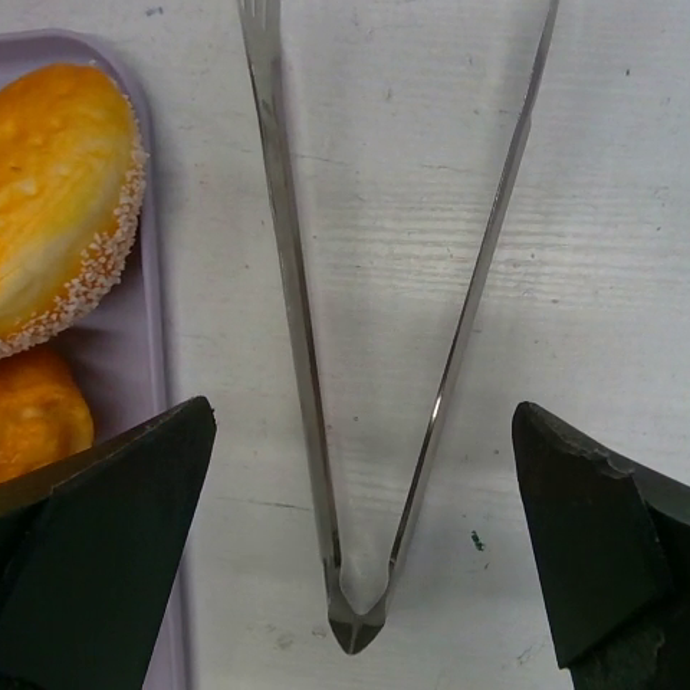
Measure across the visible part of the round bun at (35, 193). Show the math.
Physical size ≈ 8.6 cm
Edge pixels: (35, 71), (35, 344)
Size in pixels = 344 − 71 = 273 px
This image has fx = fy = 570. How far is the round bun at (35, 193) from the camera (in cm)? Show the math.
Distance = focal length × physical size ÷ size in pixels = 570 × 8.6 ÷ 273 = 18.0 cm
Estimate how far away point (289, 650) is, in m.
0.23
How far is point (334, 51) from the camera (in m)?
0.20
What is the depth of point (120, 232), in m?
0.19
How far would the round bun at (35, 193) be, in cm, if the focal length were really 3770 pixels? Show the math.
Distance = focal length × physical size ÷ size in pixels = 3770 × 8.6 ÷ 273 = 118.8 cm
